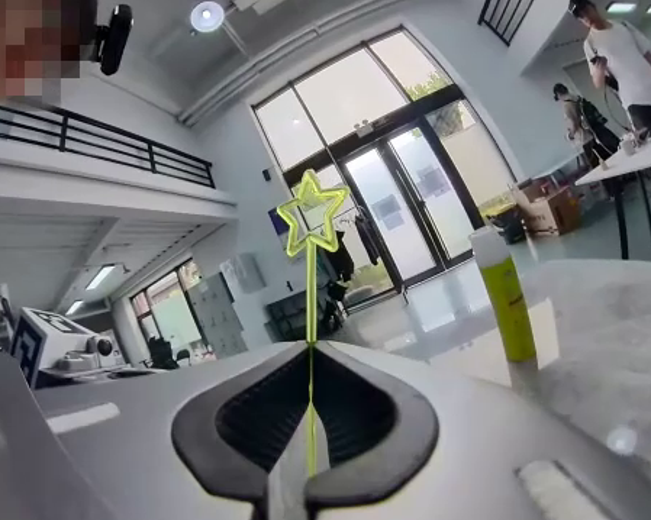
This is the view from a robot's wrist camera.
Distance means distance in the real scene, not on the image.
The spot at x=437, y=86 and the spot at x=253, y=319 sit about 511.8 cm from each other.
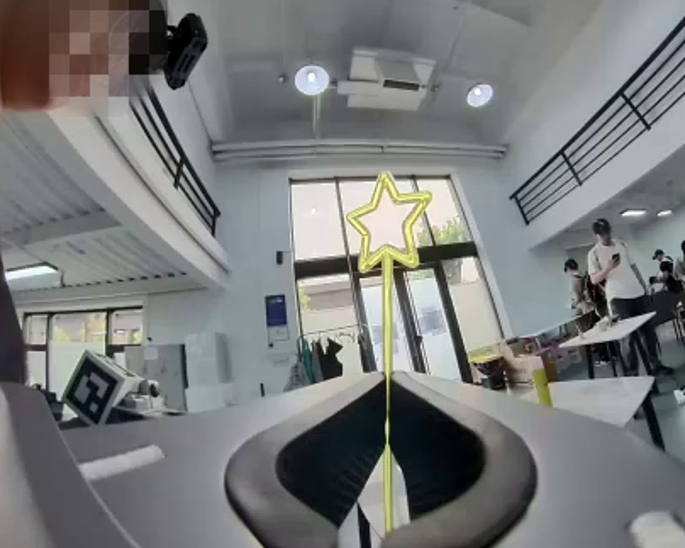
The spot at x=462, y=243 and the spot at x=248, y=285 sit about 397.5 cm from each other.
